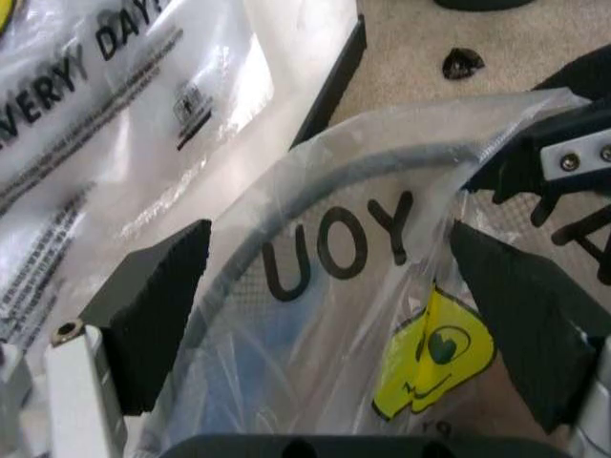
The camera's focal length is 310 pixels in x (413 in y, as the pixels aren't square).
checking depth order, the spot at <219, 114> or the spot at <578, 307> nearer the camera?
A) the spot at <578, 307>
B) the spot at <219, 114>
A
Judging from the image, how far is the spot at <180, 261> from the spot at <559, 54>?
A) 25 inches
B) 92 inches
C) 48 inches
D) 13 inches
A
Is distance camera to the spot at <67, 40> smaller than 11 inches?
A) Yes
B) No
A
In terms of distance to the camera, which is greater: the spot at <34, 233> or the spot at <559, 54>?
A) the spot at <559, 54>
B) the spot at <34, 233>
A
Estimate the distance between the camera and the spot at <65, 220>.
A) 18 inches
B) 2 inches
C) 5 inches
D) 9 inches
D
